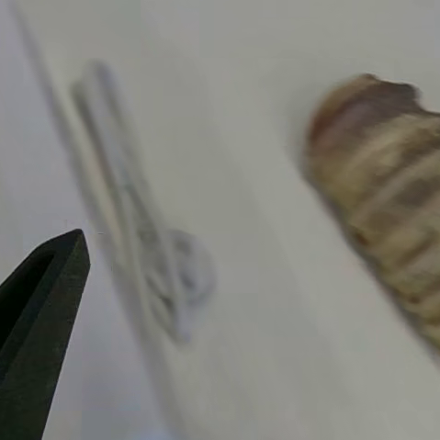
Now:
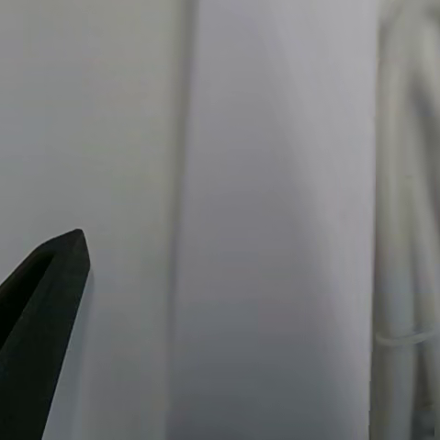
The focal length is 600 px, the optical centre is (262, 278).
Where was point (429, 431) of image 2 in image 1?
[163, 249]
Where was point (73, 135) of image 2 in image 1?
out of view
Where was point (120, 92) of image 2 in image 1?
out of view
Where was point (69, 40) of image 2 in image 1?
out of view
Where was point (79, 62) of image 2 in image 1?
out of view
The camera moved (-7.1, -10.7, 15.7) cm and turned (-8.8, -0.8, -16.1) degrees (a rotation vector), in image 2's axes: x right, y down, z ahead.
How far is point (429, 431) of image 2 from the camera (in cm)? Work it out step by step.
In image 1: (163, 249)
Lens distortion: small
With the camera's turn undone = (163, 249) rotated by (8.8, 0.8, 16.1) degrees = (195, 131)
Parallax in y = 131 - 431 = -300 px
Pixels from centre = 131 - 278 = -147 px
Depth = (focal length * move down - pixels from centre * move ahead) / parallax = (600 * (-10.7) - (-147) * 15.7) / (-300) = (-6420 - (-2307.9)) / (-300) = -4112.1 / (-300) = 13.7 cm
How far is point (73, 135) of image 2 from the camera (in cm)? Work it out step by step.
In image 1: out of view, so can't triangulate
Depth ≈ 13.7 cm
